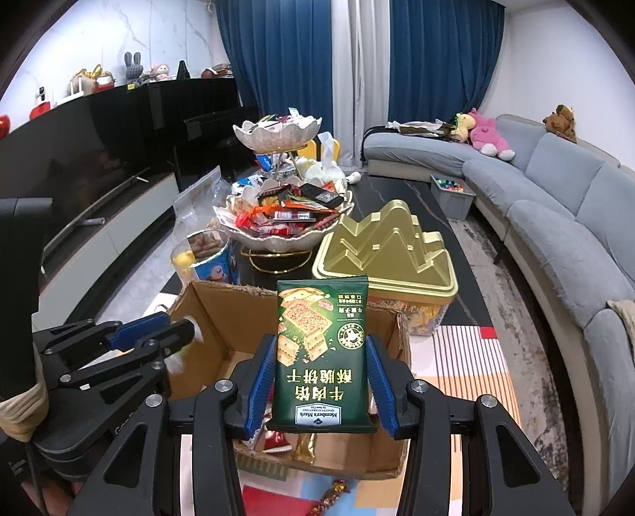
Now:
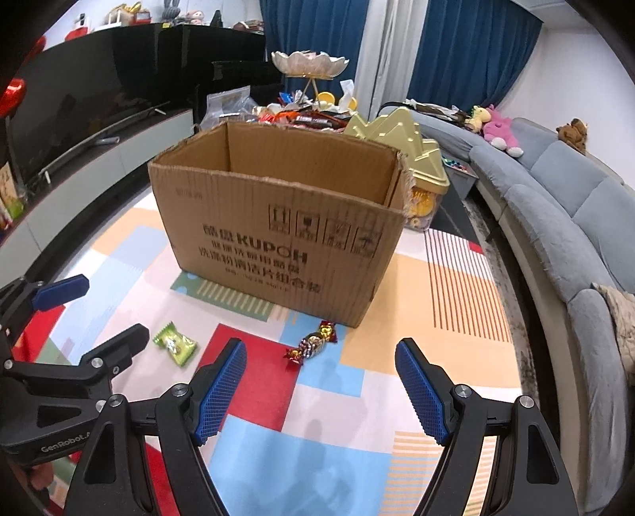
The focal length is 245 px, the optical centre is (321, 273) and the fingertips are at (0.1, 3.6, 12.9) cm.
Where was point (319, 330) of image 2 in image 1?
[333, 486]
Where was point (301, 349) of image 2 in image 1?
[320, 508]
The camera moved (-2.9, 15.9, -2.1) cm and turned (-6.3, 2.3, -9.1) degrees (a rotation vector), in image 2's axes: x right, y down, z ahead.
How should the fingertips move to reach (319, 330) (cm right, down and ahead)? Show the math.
In image 1: (333, 486)
Lens distortion: too large to triangulate
Depth ≈ 24.5 cm
Right of the camera = (x − centre x) × depth ÷ focal length = (319 − 321) × 24.5 ÷ 245 = -0.2 cm
Down from the camera = (y − centre y) × depth ÷ focal length = (330 − 273) × 24.5 ÷ 245 = 5.7 cm
Offset = (right, down, depth) − fingertips = (-0.2, 5.7, 24.5) − (0.1, 3.6, 12.9) = (-0.3, 2.1, 11.6) cm
Between the fingers? no
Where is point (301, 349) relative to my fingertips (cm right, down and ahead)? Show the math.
In image 1: (320, 508)
Lens distortion: too large to triangulate
Depth ≈ 22.1 cm
Right of the camera ≈ -1.9 cm
Down from the camera ≈ 7.1 cm
Offset = (right, down, depth) − fingertips = (-1.9, 7.1, 22.1) − (0.1, 3.6, 12.9) = (-2.0, 3.5, 9.2) cm
Between the fingers? no
